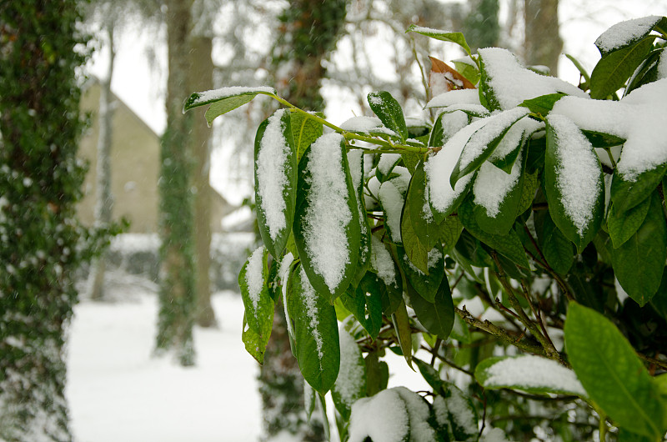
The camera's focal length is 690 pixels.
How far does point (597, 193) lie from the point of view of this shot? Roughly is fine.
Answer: 21 inches
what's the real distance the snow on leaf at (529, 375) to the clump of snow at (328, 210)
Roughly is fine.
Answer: 8 inches
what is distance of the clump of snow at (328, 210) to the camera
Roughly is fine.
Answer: 21 inches
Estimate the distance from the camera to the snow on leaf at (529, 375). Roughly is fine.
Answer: 20 inches
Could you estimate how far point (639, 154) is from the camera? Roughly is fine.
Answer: 21 inches
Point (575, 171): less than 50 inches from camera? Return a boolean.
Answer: true
